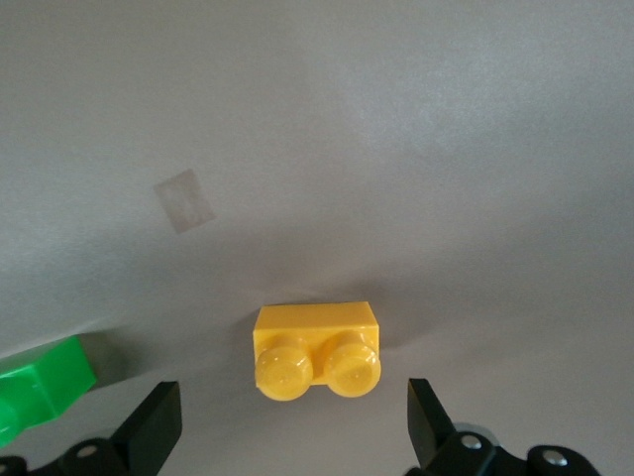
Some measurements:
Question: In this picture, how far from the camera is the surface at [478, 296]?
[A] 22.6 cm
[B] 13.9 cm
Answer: [A]

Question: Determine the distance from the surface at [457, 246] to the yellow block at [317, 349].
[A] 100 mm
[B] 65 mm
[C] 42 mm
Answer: [A]

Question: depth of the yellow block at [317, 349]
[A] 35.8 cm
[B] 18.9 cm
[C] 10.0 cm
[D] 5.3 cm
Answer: [B]

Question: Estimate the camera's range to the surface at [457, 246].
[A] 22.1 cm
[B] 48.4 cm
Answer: [A]

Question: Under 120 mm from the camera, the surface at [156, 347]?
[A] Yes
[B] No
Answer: [B]

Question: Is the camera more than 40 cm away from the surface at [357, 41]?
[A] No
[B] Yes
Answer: [A]

